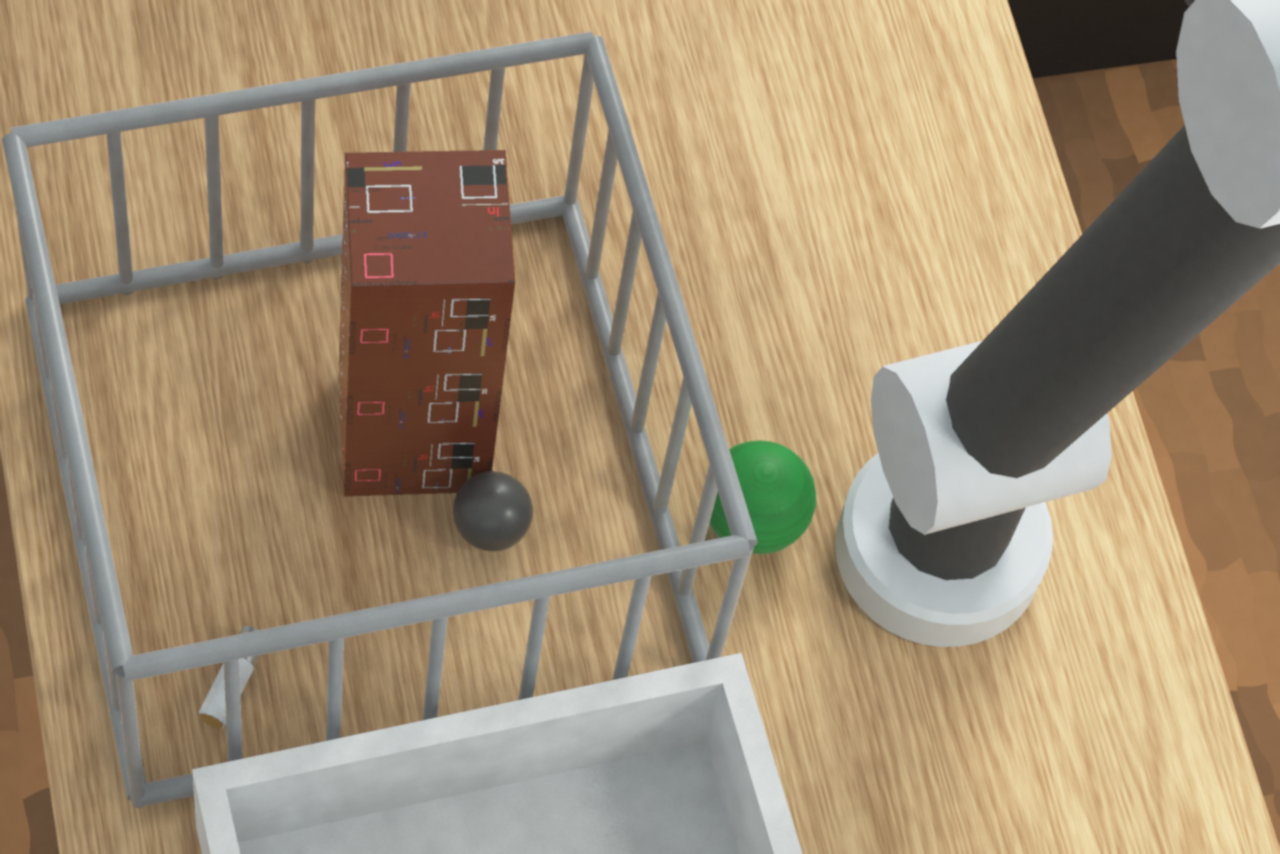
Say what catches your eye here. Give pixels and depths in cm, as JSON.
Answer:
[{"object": "ball", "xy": [770, 494], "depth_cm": 158.4}]

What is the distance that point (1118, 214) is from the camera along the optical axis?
1.23m

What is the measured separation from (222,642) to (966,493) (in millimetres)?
344

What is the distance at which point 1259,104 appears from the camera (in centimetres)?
105.6

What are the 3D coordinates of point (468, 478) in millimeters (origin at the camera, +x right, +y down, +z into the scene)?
(-85, 26, 1614)

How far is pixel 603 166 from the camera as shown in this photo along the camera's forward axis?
158.6 centimetres

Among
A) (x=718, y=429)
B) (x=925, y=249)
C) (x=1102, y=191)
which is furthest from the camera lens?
(x=1102, y=191)

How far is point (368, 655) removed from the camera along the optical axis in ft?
5.19

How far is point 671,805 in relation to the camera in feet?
5.12

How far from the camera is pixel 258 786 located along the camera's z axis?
1.47m

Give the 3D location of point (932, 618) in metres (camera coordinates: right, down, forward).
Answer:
(0.143, 0.094, 1.586)

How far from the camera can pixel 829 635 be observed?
63.46 inches

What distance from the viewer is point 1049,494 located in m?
1.50

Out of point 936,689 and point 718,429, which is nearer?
point 718,429

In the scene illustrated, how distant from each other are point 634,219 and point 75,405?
28.1cm

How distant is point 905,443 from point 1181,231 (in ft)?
1.11

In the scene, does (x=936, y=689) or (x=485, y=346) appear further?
(x=936, y=689)

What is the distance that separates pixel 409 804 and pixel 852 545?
25.2 cm
